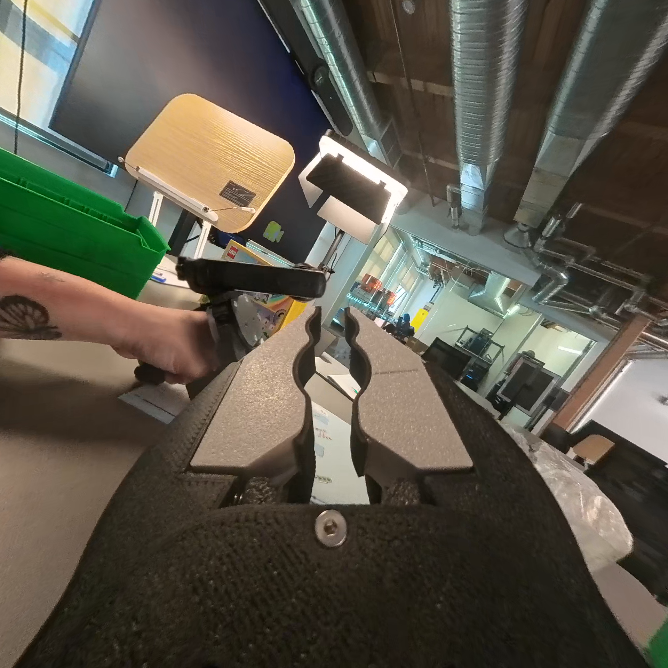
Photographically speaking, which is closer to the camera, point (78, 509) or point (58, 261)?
point (78, 509)

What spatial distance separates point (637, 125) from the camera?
7.259 feet

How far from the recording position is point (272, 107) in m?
1.581

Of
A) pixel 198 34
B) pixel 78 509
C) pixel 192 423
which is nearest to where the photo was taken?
pixel 192 423

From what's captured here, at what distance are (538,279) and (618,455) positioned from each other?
417.8 cm

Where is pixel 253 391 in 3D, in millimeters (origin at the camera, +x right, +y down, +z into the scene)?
(-24, 17, 84)

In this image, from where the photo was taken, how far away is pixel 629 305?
3.712 meters

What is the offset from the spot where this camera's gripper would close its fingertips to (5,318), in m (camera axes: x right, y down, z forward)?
(-0.227, 0.003, 0.041)

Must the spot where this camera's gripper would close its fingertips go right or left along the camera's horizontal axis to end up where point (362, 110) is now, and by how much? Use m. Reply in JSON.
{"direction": "right", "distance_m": 0.317}

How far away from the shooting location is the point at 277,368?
0.093 m

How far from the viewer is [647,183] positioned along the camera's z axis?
2909 mm

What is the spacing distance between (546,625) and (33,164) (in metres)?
0.644

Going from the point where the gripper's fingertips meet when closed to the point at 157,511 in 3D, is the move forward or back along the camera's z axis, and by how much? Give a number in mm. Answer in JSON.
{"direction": "back", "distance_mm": 97}

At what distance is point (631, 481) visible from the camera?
1416 mm

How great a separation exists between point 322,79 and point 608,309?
515.3cm

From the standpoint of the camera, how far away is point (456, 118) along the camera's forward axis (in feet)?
8.345

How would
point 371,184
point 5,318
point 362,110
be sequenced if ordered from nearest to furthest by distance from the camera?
point 5,318 → point 371,184 → point 362,110

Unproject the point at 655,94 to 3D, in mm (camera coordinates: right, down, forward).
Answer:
(2385, -1778, 2080)

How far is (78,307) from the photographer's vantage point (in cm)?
21.0

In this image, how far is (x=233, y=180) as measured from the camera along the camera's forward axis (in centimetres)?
58.9

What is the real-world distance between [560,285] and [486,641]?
215.01 inches

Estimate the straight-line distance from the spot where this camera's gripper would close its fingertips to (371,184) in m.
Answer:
0.524

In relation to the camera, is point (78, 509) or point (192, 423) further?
point (78, 509)

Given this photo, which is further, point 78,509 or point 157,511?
point 78,509

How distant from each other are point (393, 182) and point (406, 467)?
624 millimetres

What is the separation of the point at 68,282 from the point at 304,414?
0.240 m

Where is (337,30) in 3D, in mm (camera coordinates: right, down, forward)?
(31, -2602, 2400)
